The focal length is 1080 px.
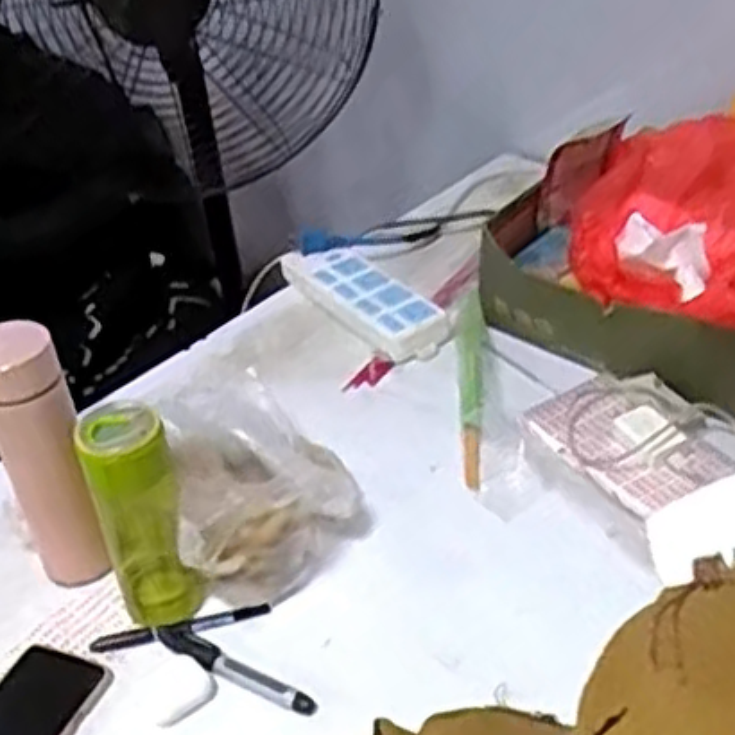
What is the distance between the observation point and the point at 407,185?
5.746 ft

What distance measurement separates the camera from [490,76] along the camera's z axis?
160.8 centimetres

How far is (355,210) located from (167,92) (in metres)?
0.356

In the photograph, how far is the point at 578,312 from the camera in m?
1.109

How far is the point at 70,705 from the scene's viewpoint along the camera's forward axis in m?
0.821

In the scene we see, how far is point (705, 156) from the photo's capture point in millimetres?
1177

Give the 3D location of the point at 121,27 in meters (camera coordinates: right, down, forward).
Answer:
(-0.327, -0.450, 1.466)

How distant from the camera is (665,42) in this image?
5.251ft

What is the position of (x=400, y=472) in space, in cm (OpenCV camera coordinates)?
(3.2, 10.1, 103.3)

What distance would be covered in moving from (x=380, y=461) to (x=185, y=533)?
0.303 meters

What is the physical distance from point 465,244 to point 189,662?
71.4 centimetres

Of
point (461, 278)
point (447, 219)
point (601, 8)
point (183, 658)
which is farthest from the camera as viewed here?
point (601, 8)

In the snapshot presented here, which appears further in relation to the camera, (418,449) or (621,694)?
(418,449)

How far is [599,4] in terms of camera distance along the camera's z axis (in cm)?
156.5

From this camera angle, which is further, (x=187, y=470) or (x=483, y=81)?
(x=483, y=81)

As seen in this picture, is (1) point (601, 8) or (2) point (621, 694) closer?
(2) point (621, 694)

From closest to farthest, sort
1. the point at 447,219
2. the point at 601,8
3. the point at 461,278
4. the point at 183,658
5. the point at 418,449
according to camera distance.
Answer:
1. the point at 183,658
2. the point at 418,449
3. the point at 461,278
4. the point at 447,219
5. the point at 601,8

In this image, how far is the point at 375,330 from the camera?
3.912 feet

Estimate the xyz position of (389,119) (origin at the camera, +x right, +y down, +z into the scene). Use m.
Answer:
(0.034, -0.371, 1.644)

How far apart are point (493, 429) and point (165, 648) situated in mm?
385

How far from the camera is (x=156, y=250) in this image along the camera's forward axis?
2021 mm

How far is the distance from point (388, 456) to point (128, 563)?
27.8 cm

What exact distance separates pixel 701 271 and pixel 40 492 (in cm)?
63.4
